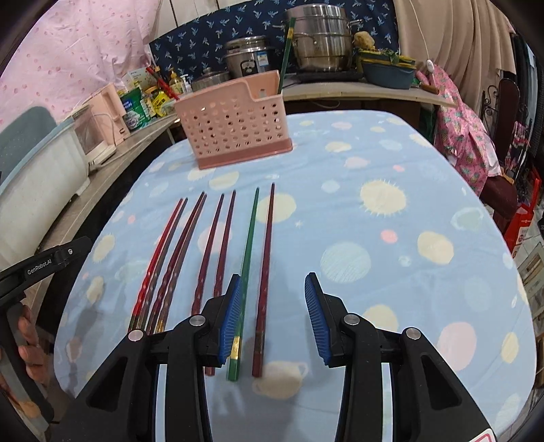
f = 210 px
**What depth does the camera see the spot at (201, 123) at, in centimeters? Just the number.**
31.7

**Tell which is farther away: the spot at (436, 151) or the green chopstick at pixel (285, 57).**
spot at (436, 151)

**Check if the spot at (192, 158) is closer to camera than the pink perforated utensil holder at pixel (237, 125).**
No.

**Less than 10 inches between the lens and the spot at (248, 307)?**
Yes.

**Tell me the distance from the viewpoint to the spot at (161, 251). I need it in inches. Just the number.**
10.0

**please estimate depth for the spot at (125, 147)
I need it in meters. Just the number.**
0.502

